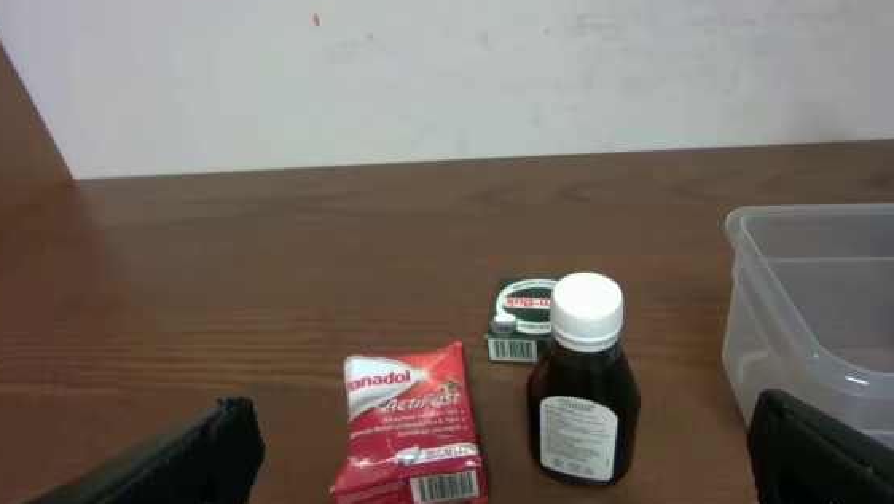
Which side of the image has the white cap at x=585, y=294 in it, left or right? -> Right
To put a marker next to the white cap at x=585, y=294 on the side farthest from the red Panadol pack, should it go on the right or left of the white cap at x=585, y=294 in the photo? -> Right
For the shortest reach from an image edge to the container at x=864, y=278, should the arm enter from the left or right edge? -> Right
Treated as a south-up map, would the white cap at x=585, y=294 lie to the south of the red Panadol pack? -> Yes
